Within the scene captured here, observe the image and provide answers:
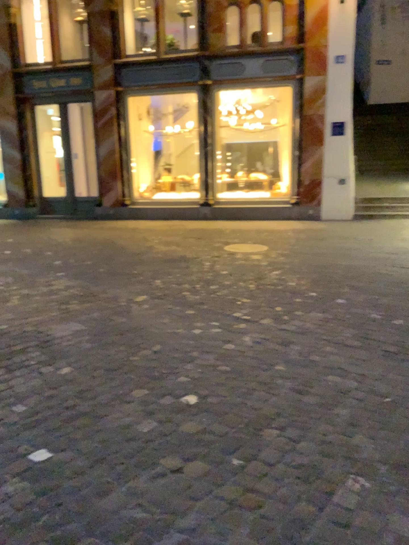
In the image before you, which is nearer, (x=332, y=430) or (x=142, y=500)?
(x=142, y=500)

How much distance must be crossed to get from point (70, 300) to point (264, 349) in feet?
6.97

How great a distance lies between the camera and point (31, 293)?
4680mm

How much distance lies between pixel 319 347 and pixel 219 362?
77 cm

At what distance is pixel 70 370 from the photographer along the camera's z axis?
2.94 meters

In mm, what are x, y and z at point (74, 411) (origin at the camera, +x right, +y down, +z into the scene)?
(-692, 774, 2445)

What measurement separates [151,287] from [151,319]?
1.01 m

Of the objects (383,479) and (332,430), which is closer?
(383,479)

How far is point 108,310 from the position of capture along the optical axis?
4156 mm

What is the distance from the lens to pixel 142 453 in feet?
6.80

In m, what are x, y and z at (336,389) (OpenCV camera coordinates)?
(0.78, 0.72, 2.66)

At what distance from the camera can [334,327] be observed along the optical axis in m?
3.69

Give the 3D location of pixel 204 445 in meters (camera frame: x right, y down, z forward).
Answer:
(0.00, 0.84, 2.13)

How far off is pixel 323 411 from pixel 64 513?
1.37 meters

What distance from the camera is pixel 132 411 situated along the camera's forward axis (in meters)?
2.44

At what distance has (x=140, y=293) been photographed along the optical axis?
4688mm

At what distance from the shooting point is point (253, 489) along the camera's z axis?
1833 mm

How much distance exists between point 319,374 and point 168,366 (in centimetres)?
97

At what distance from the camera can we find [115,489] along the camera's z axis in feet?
6.04

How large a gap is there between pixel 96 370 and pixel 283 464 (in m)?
1.43
